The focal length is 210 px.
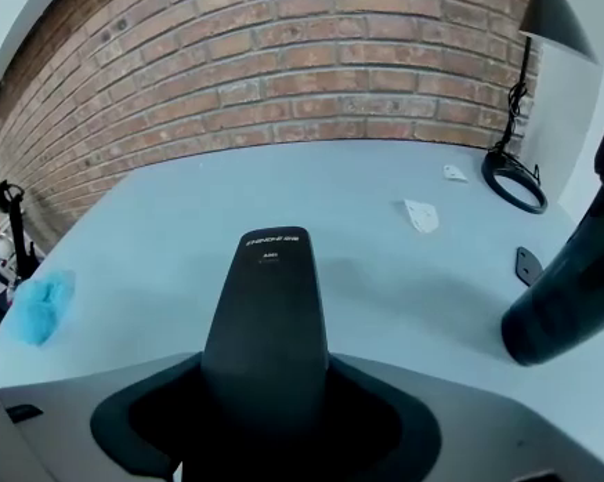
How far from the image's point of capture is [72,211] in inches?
30.93

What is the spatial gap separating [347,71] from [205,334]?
0.57 meters

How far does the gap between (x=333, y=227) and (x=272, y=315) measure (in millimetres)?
205

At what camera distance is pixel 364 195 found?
0.34 metres

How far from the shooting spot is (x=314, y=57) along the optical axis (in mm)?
389

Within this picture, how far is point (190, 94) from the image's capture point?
17.47 inches

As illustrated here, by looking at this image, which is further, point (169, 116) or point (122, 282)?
point (169, 116)

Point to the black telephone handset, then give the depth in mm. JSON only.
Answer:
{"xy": [268, 311], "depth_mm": 103}

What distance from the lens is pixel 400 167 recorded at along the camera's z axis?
1.312 feet

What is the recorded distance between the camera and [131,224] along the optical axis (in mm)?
343

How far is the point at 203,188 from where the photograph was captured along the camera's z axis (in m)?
0.40

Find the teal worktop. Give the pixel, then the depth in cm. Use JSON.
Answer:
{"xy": [407, 311], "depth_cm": 19.9}

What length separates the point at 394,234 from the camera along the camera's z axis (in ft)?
0.90

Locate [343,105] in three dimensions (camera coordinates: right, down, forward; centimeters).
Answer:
(10.8, -32.4, 46.3)

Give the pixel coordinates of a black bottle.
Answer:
(599, 261)

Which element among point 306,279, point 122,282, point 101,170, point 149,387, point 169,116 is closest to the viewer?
point 149,387

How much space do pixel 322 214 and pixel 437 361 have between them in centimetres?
22.8

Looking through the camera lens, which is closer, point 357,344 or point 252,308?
point 252,308

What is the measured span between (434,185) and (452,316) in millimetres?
251

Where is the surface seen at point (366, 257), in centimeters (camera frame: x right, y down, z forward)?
(7.8, 1.9, 25.0)
